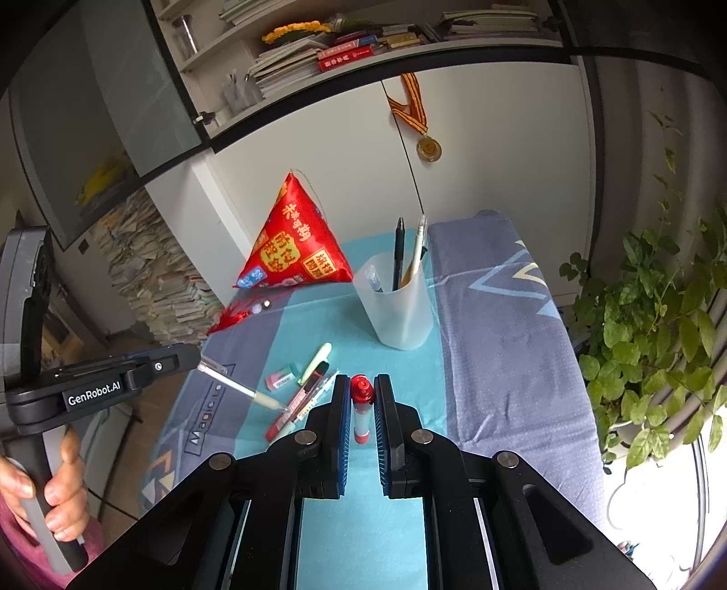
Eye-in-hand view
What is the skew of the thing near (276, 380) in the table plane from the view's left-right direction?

27 deg

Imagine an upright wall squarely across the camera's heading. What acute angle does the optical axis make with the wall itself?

53 deg

